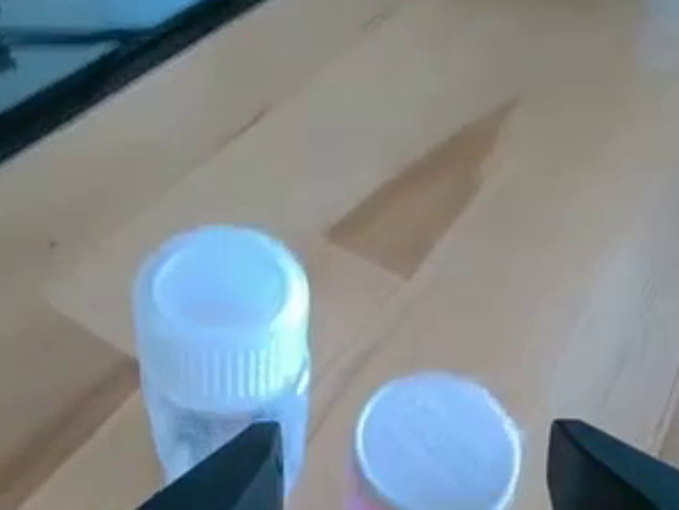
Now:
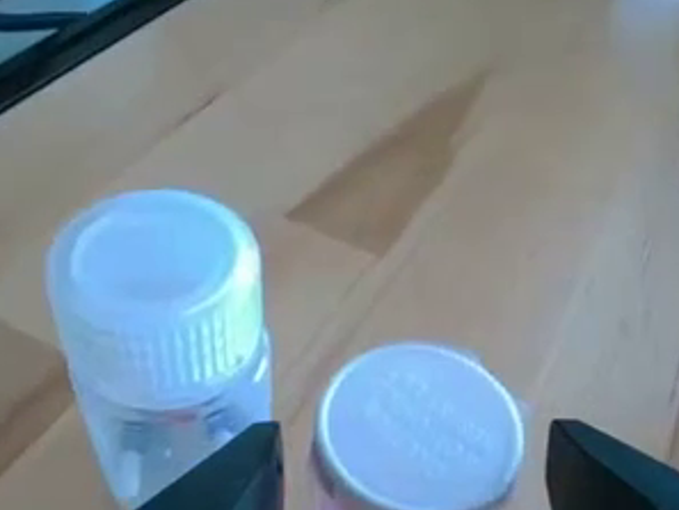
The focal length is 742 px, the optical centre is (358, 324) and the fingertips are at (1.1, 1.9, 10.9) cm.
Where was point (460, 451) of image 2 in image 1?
[468, 468]
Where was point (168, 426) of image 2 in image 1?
[222, 427]
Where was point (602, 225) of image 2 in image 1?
[610, 260]
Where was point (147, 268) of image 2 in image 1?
[215, 300]
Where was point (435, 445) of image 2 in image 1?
[448, 461]
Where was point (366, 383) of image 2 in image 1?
[394, 407]
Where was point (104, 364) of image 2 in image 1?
[175, 376]
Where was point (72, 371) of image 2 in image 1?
[143, 376]
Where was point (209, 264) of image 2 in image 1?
[266, 299]
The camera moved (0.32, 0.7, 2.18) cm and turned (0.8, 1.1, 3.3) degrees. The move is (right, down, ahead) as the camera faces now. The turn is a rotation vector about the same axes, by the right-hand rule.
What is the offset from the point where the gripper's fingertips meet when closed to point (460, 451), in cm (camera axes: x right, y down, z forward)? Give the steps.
Same point in image 1: (468, 468)
Lens distortion: small
With the camera's turn undone = (468, 468) rotated by (-0.8, -1.1, -3.3) degrees = (462, 472)
Disparity in y = 472 − 451 = 21 px
Pixels from centre = 472 − 324 = 148 px
Depth = (focal length × move down − pixels from centre × move ahead) ÷ disparity = (742 × 0.7 − 148 × 2.18) ÷ 21 = (519.4 − 322.64) ÷ 21 = 196.76 ÷ 21 = 9.4 cm
Right of the camera = (x − centre x) × depth ÷ focal length = (460 − 358) × 9.4 ÷ 742 = 1.3 cm
Down from the camera = (y − centre y) × depth ÷ focal length = (451 − 324) × 9.4 ÷ 742 = 1.6 cm
From the fingertips = (right, down, depth) − fingertips = (1.3, 1.6, 9.4) − (1.1, 1.9, 10.9) = (0.2, -0.3, -1.5) cm
If I closed now, would that point be between the fingertips? yes
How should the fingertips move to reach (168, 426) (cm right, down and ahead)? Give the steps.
Same point in image 1: (222, 427)
Lens distortion: small
With the camera's turn undone = (222, 427) rotated by (-0.8, -1.1, -3.3) degrees = (213, 446)
Disparity in x = 213 − 168 = 45 px
Pixels from centre = 213 − 358 = -145 px
Depth = (focal length × move right − pixels from centre × move ahead) ÷ disparity = (742 × 0.32 − (-145) × 2.18) ÷ 45 = (237.44 − (-316.1)) ÷ 45 = 553.54 ÷ 45 = 12.3 cm
Right of the camera = (x − centre x) × depth ÷ focal length = (168 − 358) × 12.3 ÷ 742 = -3.1 cm
Down from the camera = (y − centre y) × depth ÷ focal length = (426 − 324) × 12.3 ÷ 742 = 1.7 cm
From the fingertips = (right, down, depth) − fingertips = (-3.1, 1.7, 12.3) − (1.1, 1.9, 10.9) = (-4.2, -0.2, 1.4) cm
If I closed now, would that point be between the fingertips? maybe
